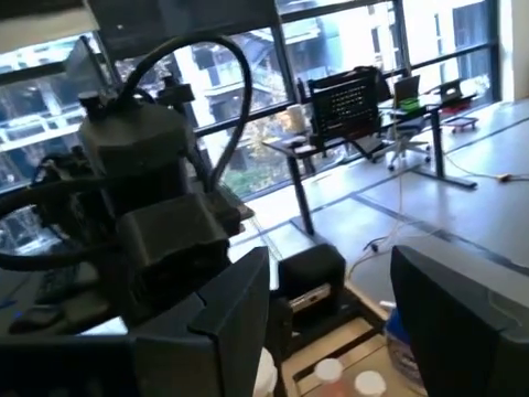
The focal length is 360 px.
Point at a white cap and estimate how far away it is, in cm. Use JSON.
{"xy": [328, 368], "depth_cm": 36.4}
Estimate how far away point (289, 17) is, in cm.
365.5
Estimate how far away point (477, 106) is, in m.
4.863
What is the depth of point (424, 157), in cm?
361.4
